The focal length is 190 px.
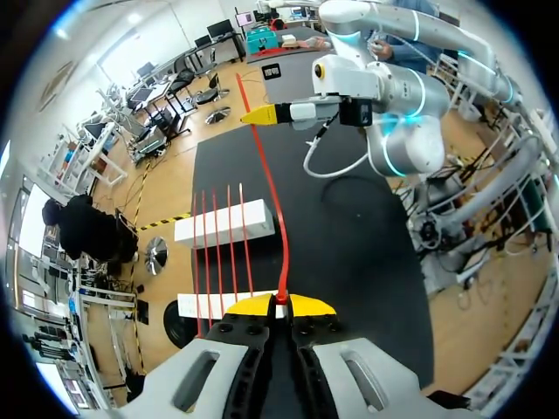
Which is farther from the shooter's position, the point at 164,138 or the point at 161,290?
the point at 164,138

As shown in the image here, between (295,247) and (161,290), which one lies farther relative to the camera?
(161,290)

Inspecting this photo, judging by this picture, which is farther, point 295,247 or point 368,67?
point 295,247

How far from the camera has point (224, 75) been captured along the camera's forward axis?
111.38 inches

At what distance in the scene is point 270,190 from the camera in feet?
1.968

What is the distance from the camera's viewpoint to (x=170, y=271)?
4.573 ft

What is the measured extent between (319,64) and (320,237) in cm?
42.8

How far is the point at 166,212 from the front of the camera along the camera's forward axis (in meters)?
1.654

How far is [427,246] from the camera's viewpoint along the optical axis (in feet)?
3.200

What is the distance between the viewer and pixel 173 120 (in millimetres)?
2190

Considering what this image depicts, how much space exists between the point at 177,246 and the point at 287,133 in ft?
4.587

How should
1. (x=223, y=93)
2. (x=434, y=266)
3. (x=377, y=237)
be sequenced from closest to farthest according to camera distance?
(x=377, y=237) → (x=434, y=266) → (x=223, y=93)

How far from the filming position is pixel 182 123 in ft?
7.405

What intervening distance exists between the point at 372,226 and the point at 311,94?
163.8 centimetres

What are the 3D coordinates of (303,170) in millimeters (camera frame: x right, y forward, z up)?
(67, 609, 153)

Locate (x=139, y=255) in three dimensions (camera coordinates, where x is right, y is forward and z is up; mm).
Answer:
(-1560, 1519, -427)

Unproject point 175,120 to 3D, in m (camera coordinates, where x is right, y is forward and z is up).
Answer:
(-1.667, 2.233, 1.473)

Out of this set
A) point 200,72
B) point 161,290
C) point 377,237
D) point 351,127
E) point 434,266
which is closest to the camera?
point 377,237

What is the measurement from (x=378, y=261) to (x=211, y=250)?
494mm

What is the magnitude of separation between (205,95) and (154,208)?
57.86 inches

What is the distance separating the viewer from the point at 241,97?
226.2cm

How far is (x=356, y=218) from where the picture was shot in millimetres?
516

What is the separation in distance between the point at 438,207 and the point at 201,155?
1.281m
